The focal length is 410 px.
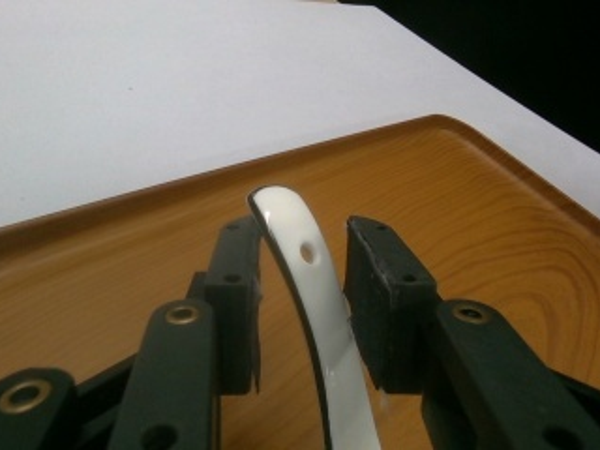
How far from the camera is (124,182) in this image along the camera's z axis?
0.178 meters

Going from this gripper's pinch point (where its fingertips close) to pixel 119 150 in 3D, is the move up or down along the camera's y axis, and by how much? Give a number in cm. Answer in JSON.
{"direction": "up", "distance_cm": 4.4}

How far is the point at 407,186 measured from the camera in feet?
0.869

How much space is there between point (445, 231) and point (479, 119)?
226 mm

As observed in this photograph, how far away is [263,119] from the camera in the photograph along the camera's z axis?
262mm

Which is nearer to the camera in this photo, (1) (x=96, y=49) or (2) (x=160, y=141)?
(2) (x=160, y=141)

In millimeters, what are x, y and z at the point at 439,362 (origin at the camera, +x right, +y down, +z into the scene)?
(23, 23, 69)

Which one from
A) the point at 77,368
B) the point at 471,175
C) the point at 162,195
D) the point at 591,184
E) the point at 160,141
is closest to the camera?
the point at 77,368

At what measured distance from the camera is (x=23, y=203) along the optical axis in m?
0.150

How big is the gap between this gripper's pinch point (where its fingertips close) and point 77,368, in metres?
0.075

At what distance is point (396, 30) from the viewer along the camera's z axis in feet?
1.759

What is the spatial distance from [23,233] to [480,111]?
0.431 metres

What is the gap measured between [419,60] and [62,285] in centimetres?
45.8

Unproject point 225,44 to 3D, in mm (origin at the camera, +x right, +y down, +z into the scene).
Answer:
(-59, -144, 318)

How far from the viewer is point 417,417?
0.498 feet

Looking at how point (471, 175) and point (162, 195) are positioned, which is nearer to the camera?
point (162, 195)

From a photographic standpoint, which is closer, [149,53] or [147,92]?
[147,92]

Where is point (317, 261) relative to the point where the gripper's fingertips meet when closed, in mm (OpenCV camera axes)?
(4, 0, -26)

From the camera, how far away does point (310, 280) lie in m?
0.086

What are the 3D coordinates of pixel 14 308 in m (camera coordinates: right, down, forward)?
(-0.089, 0.026, 0.119)

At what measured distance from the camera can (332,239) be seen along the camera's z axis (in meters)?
0.201

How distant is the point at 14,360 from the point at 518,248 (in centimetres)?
26.7

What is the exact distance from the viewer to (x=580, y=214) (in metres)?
0.319

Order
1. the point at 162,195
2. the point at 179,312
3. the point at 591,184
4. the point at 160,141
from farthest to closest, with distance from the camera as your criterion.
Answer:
the point at 591,184 → the point at 160,141 → the point at 162,195 → the point at 179,312

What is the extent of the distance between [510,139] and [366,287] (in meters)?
0.388

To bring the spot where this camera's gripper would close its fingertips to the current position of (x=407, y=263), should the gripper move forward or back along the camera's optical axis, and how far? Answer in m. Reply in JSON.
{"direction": "back", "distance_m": 0.032}

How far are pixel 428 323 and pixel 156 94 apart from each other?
21.5 centimetres
